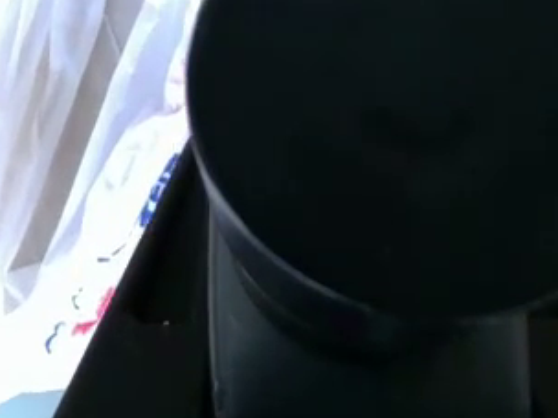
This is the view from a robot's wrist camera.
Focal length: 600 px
Q1. What's the camera depth reading for the point at (68, 310)?
A1. 0.267 m.

Q2. What's the range from the camera to the point at (54, 268)?
A2. 0.259 m.

Q3. From the camera, how far is the point at (138, 156)?
A3. 0.244 m.

Q4. Estimate depth: the point at (8, 231).
A4. 0.322 m.

Q5. Guess how far the point at (87, 198) is from the lens.
A5. 0.254 m.

